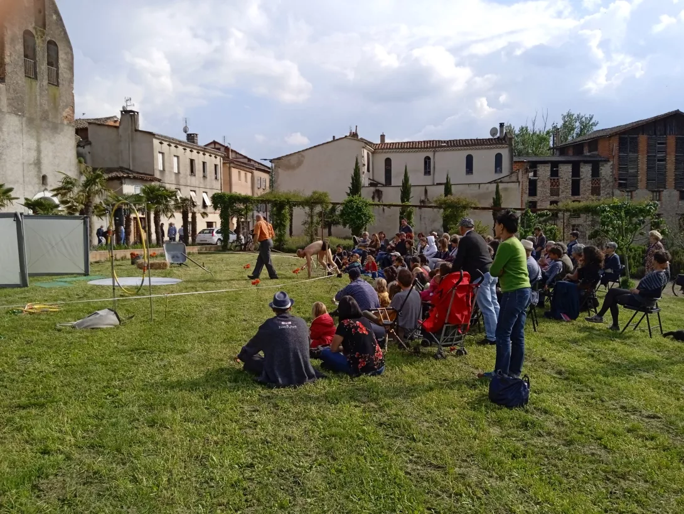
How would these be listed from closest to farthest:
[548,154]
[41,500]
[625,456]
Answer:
[41,500], [625,456], [548,154]

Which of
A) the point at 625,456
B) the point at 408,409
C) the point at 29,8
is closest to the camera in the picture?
the point at 625,456

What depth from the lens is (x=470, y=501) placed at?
319cm

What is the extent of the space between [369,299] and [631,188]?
44.8 meters

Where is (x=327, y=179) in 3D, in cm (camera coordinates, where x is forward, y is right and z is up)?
(4541, -125, 687)

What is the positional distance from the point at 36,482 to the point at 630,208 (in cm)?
1952

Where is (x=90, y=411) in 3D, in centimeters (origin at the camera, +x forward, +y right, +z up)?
(445, -218, -134)

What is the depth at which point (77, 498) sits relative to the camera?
3.15m

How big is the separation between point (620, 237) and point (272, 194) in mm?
17912

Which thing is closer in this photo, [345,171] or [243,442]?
[243,442]

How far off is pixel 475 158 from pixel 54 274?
126 feet

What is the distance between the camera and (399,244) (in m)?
15.0

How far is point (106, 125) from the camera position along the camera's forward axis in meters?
38.5

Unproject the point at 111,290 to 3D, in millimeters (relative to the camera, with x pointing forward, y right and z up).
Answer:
(11445, -5153, -750)

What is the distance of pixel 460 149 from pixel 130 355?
4307 cm

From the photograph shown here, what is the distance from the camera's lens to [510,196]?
130 ft

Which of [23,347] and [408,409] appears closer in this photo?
[408,409]

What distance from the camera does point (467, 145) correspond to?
4591cm

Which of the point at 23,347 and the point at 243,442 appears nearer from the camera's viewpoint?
the point at 243,442

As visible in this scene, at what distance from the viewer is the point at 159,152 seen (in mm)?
39500

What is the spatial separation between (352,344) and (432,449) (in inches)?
70.0

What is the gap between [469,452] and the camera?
382 cm

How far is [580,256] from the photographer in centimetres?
959
